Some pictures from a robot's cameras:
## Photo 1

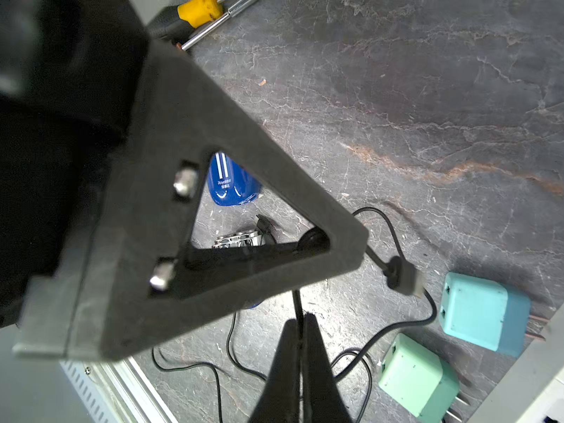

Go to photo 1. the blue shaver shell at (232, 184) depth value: 23.3 centimeters.
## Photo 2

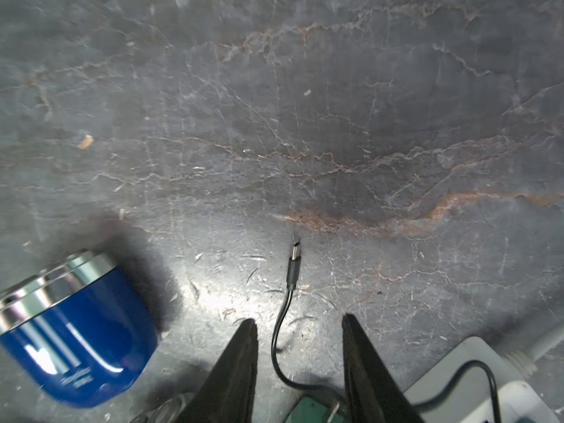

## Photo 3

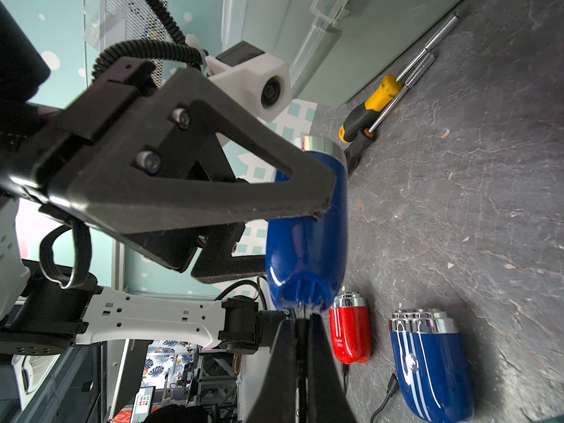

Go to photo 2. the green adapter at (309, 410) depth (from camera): 15.1 centimeters.
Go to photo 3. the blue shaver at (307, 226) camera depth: 8.9 centimeters.
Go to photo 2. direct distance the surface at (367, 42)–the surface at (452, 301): 15.4 centimeters.
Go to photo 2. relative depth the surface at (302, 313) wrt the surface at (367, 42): 2.8 centimeters.
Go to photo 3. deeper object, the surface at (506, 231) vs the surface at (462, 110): The surface at (462, 110).
